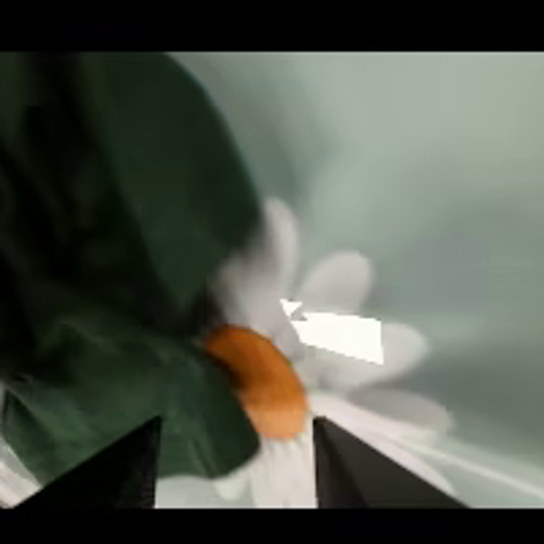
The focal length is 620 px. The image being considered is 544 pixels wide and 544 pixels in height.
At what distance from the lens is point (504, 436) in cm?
14.6

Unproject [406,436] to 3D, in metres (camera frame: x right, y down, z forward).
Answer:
(0.036, 0.044, 0.165)

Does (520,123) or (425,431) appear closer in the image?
(520,123)

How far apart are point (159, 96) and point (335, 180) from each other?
48 mm

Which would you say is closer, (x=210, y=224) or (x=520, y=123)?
(x=520, y=123)

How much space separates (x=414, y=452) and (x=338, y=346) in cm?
3.5

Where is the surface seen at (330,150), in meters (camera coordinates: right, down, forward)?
(0.013, -0.026, 0.138)

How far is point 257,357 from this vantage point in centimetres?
18.7

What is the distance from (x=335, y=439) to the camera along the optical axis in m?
0.174

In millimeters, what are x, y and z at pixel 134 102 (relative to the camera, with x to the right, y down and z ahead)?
(-33, -41, 153)

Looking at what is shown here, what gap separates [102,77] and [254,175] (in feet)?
0.145

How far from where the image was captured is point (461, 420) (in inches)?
5.95

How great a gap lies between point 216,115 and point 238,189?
19mm

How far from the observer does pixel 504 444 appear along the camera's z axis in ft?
0.481

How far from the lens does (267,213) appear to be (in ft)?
0.519

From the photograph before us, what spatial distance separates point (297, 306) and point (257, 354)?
0.089ft

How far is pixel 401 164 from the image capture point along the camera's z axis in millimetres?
130

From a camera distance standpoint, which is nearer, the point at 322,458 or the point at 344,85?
the point at 344,85

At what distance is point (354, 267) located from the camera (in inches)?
5.91

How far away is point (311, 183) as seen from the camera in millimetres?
145
